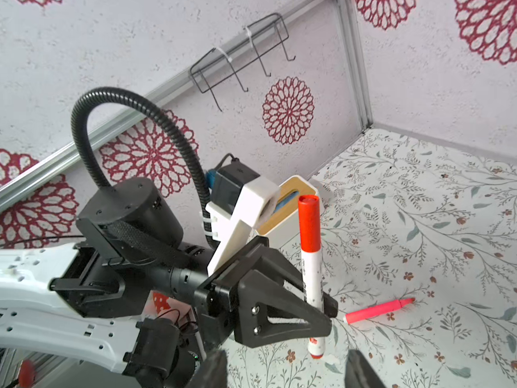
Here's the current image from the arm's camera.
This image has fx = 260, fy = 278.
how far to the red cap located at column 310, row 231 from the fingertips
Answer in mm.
100 millimeters away.
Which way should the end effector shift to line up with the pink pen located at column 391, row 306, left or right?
Right, judging by the image.
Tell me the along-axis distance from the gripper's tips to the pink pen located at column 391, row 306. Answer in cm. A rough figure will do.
The pink pen located at column 391, row 306: 27 centimeters.
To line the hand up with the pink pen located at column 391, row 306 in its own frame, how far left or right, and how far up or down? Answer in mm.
Go 181 millimeters right and 240 millimeters down.
